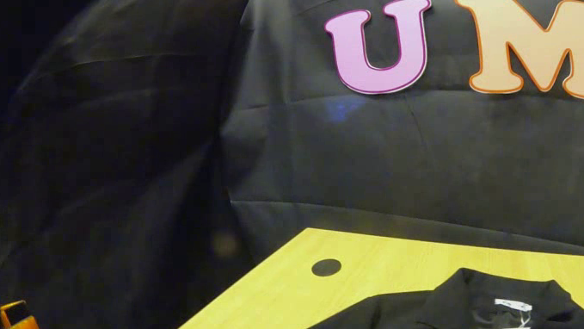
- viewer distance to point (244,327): 12 inches.
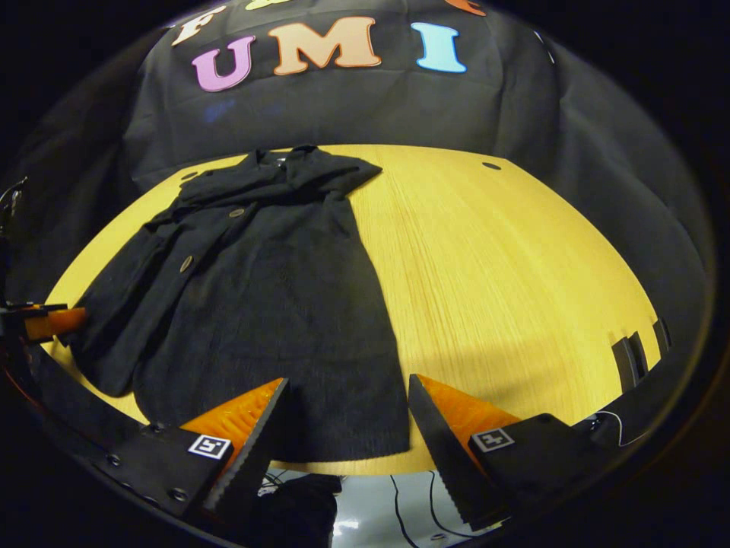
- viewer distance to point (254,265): 9 inches.
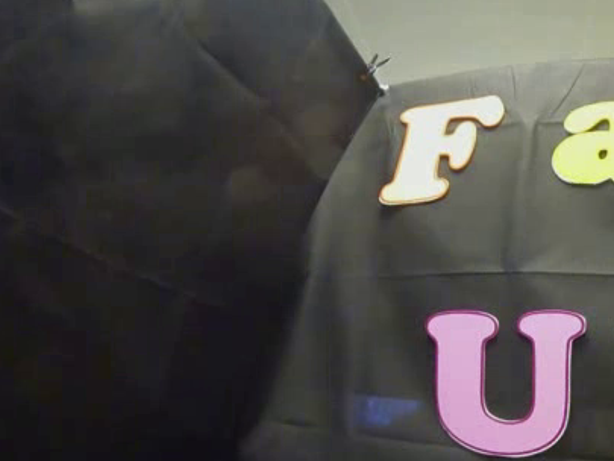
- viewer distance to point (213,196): 33 inches.
